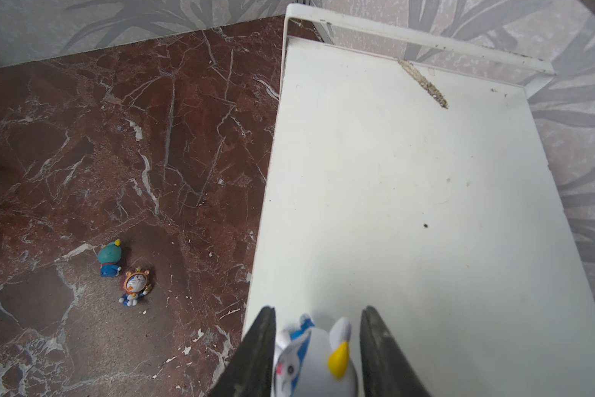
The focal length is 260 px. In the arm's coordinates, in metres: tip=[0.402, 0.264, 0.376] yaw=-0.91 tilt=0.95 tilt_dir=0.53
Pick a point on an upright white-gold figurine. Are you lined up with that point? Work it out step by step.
Upright white-gold figurine: at (314, 360)
Going straight down, the gripper lands at: (301, 315)
Gap right in the image ≈ 0.000 m
Gap up in the image ≈ -0.011 m
Image right, in the arm's axes = (cos(yaw), sin(yaw)) = (cos(-0.91), sin(-0.91)) = (0.614, -0.790)
Image up, in the arm's axes = (-sin(yaw), cos(yaw)) = (0.790, 0.614)
Move = gap right · image right + gap up · image up = 0.000 · (0.614, -0.790) + (-0.011) · (0.790, 0.614) = (-0.009, -0.007) m
Target = tip + move = (0.402, 0.264) + (-0.009, -0.007) = (0.393, 0.257) m
Length of the move = √((-0.009)² + (-0.007)²) = 0.011 m
Lined up (within 0.02 m)? 0.011 < 0.02, so yes
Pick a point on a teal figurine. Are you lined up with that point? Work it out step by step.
Teal figurine: at (108, 258)
Going straight down, the gripper lands at: (301, 315)
Gap right in the image ≈ -0.248 m
Gap up in the image ≈ 0.067 m
Image right, in the arm's axes = (cos(yaw), sin(yaw)) = (cos(-0.91), sin(-0.91)) = (0.614, -0.790)
Image up, in the arm's axes = (-sin(yaw), cos(yaw)) = (0.790, 0.614)
Move = gap right · image right + gap up · image up = -0.248 · (0.614, -0.790) + 0.067 · (0.790, 0.614) = (-0.099, 0.237) m
Target = tip + move = (0.402, 0.264) + (-0.099, 0.237) = (0.303, 0.501) m
Length of the move = √((-0.099)² + 0.237²) = 0.257 m
Lined up (within 0.02 m)? 0.257 ≥ 0.02, so no
